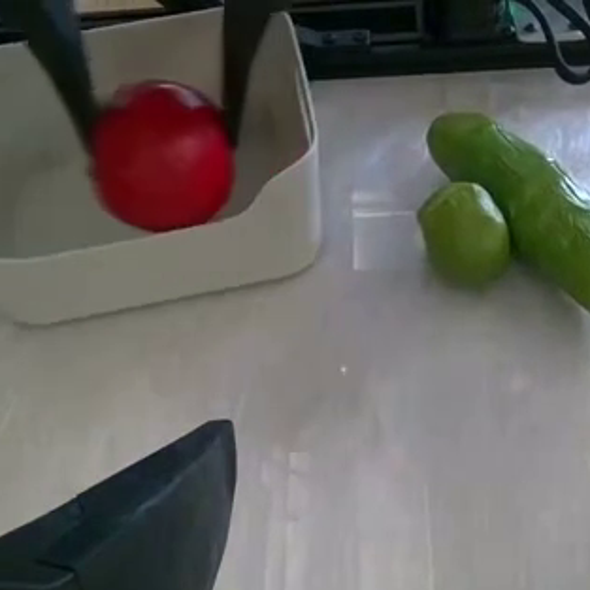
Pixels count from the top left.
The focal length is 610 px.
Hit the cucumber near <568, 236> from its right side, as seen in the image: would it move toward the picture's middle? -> Yes.
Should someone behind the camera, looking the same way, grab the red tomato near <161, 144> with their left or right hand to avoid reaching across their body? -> Left.
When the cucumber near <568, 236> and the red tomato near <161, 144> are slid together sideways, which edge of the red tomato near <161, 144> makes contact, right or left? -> Right.
